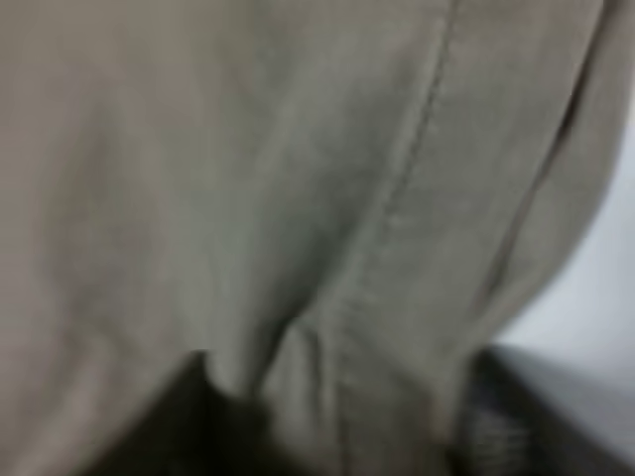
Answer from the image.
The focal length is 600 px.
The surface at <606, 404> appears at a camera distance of 4 inches.
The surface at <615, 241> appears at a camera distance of 4 inches.
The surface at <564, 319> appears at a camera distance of 4 inches.
